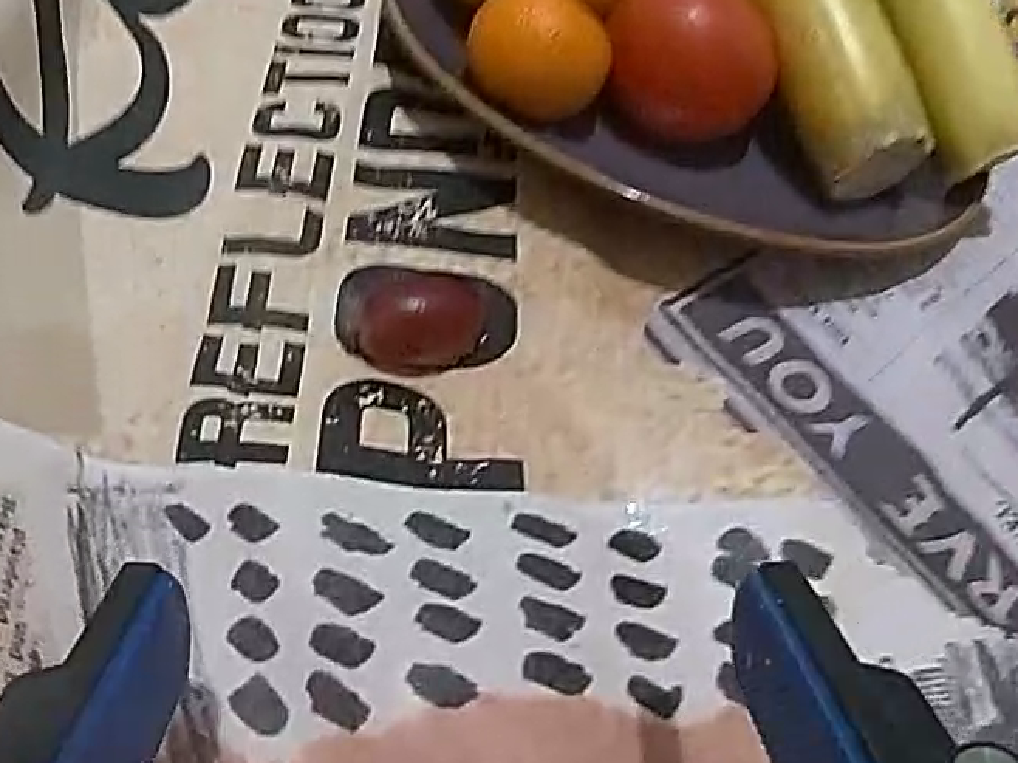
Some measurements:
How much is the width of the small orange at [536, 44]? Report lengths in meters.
0.036 m.

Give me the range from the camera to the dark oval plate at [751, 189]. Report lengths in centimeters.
24.8 cm.

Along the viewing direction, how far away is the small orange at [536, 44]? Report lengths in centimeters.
22.4 cm.

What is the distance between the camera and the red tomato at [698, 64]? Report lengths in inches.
9.0 in.

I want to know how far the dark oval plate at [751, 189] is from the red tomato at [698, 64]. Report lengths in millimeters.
39 mm.

